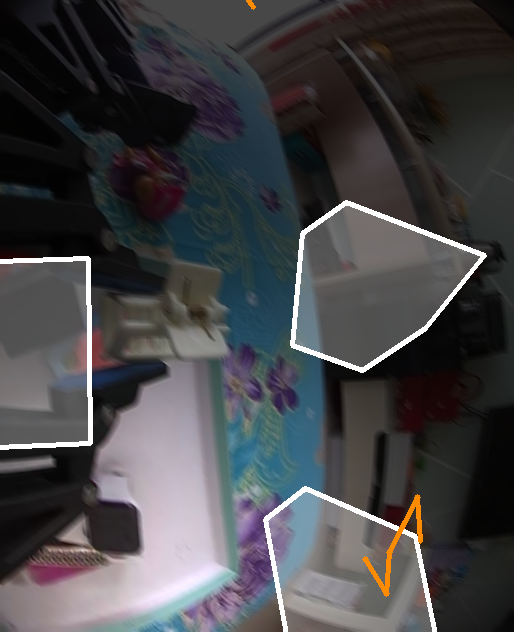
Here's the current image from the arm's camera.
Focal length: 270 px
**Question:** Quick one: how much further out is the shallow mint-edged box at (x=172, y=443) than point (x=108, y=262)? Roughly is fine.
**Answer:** Approximately 11 centimeters

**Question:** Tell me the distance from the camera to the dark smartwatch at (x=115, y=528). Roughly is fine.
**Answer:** Approximately 10 centimeters

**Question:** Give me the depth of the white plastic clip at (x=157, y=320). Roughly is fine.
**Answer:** Approximately 9 centimeters

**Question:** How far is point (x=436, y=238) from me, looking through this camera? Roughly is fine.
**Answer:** Approximately 124 centimeters

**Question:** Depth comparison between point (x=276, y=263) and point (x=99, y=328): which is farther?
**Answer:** Point (x=276, y=263)

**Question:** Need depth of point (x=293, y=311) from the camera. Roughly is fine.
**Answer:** Approximately 35 centimeters

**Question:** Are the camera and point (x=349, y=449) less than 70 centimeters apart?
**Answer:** No

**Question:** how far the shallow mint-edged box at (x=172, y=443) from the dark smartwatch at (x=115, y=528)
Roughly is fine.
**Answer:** Approximately 9 centimeters

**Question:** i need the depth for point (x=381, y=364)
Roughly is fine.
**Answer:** Approximately 110 centimeters

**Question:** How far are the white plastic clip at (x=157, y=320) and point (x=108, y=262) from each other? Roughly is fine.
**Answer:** Approximately 3 centimeters

